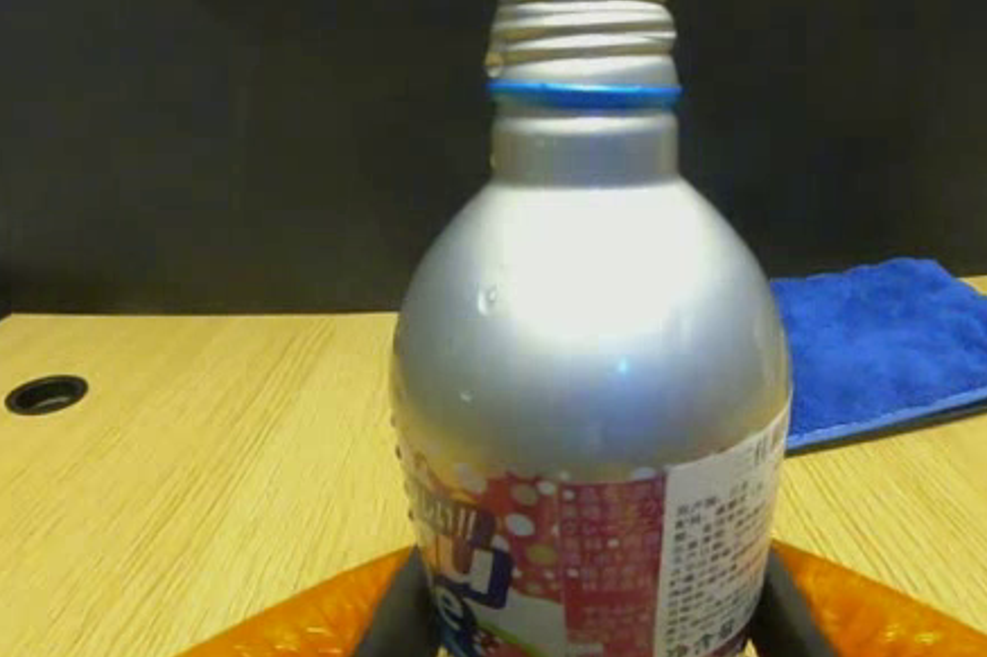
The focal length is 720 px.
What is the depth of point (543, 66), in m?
0.089
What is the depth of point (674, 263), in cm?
9.1
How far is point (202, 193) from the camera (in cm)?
38.7
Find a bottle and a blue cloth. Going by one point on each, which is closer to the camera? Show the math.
Bottle: at (583, 355), depth ≈ 8.4 cm
Blue cloth: at (915, 355), depth ≈ 32.3 cm
Depths: 8.4 < 32.3
Closer: bottle
